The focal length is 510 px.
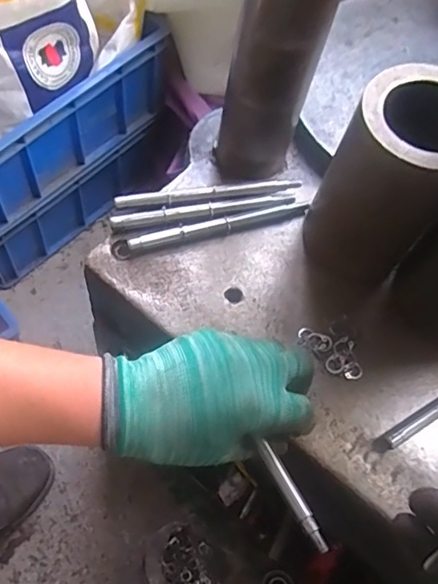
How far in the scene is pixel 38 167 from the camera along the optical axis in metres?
0.758

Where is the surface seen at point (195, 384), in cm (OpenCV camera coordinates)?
(-1.5, 6.0, 32.2)

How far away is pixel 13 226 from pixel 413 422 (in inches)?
25.30

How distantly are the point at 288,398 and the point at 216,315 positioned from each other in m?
0.113

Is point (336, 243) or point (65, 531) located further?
point (65, 531)

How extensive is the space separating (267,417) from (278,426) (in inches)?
0.56

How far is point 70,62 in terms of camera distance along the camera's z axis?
2.526ft

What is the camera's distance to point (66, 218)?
0.888 m

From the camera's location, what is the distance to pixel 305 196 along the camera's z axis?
0.479 metres

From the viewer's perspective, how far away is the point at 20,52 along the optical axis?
0.706 metres

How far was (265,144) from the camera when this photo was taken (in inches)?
18.23

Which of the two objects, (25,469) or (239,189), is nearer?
(239,189)

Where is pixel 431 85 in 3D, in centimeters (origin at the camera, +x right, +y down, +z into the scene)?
(14.3, -13.7, 38.9)

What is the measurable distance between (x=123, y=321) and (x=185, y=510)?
393 millimetres

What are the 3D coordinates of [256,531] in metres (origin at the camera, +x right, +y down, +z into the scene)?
(0.056, 0.353, 0.720)

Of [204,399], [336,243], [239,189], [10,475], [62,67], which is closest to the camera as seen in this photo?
[204,399]

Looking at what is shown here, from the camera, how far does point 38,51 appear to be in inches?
28.66

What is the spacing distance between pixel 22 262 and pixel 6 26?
1.145ft

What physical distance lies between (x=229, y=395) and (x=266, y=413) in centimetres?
2.6

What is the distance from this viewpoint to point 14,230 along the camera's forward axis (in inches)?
31.28

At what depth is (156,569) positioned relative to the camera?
0.643 metres

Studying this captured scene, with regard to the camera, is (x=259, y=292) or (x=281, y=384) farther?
(x=259, y=292)

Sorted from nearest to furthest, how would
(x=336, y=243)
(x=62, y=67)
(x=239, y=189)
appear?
(x=336, y=243), (x=239, y=189), (x=62, y=67)
